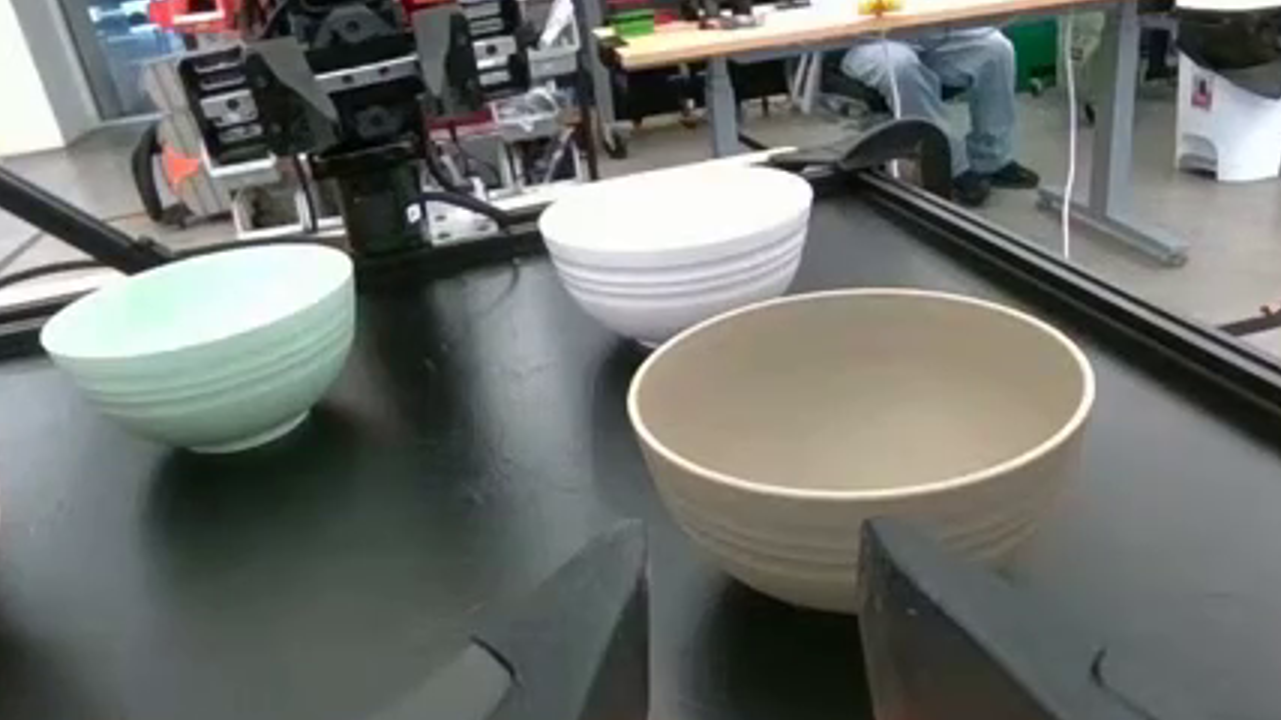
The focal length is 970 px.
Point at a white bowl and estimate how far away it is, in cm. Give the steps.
Position in the image: (643, 283)
Endpoints: (558, 274), (806, 229)
Apparent size = √((806 − 558)² + (274 − 229)²) = 252 px
Actual size ≈ 13.3 cm
Distance from the camera = focal length × actual size / apparent size = 970 × 13.3 / 252 = 51.2 cm
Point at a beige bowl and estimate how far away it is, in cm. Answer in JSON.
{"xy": [844, 406], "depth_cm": 39.0}
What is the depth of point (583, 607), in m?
0.080
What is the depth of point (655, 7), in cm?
292.0
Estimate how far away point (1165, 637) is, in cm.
31.0
